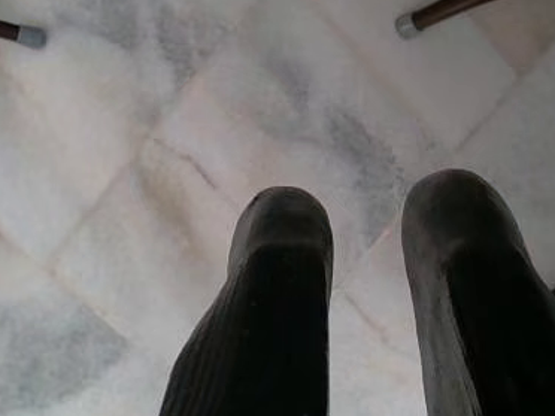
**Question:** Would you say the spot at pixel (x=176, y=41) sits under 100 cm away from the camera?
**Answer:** Yes.

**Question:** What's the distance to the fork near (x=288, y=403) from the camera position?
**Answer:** There isn't a fork in this view.

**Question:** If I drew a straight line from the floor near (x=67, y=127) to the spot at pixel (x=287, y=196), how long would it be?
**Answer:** 69.5 cm or so.

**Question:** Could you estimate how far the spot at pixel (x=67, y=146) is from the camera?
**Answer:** About 75.0 cm from the camera.

